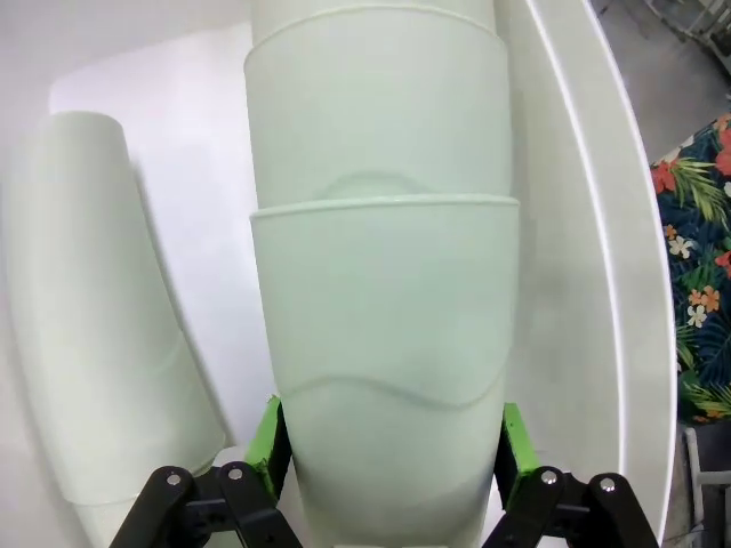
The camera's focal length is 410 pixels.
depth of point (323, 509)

~0.109 m.

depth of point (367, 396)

~0.090 m.

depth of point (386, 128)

~0.071 m.

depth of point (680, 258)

~0.384 m.

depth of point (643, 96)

~1.976 m.

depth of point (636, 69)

~2.075 m.

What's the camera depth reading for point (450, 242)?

~0.078 m.

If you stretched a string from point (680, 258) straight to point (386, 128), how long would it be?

~0.484 m.

